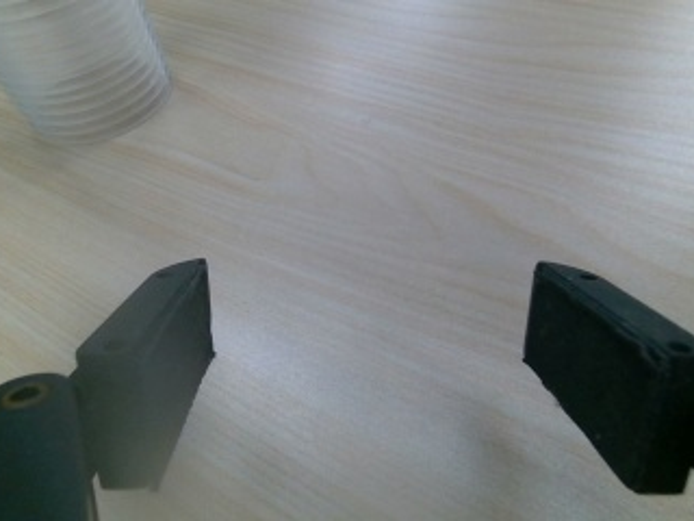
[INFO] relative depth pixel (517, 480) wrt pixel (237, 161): -2.9 inches
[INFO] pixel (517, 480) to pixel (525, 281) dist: 2.3 inches
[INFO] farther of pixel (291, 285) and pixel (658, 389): pixel (291, 285)
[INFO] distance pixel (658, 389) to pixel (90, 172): 7.9 inches
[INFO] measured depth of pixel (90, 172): 7.5 inches
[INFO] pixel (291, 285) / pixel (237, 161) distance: 2.6 inches
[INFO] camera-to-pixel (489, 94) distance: 8.0 inches
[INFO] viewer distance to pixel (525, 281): 5.8 inches
